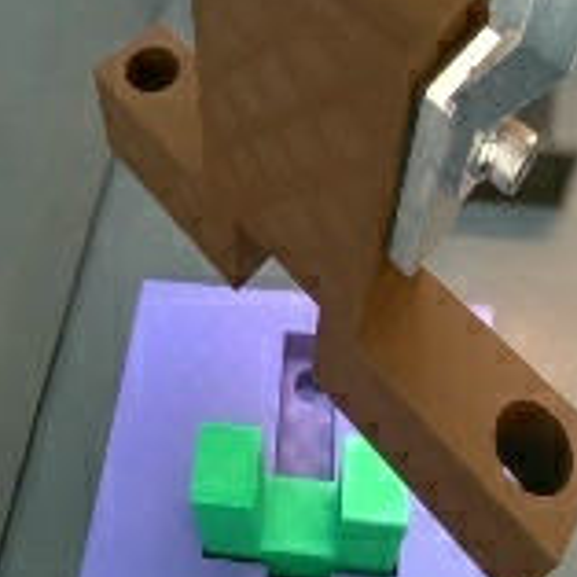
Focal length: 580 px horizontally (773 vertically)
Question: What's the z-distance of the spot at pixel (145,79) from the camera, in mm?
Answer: Its depth is about 225mm.

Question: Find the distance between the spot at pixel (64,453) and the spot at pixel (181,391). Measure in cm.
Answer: 10.4cm or so.

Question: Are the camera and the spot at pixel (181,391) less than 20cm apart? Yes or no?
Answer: No.

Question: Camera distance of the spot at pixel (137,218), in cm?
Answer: Around 48.4cm.

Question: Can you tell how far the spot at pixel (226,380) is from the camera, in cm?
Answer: Roughly 35.5cm.

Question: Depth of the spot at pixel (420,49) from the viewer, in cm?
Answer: 10.6cm.

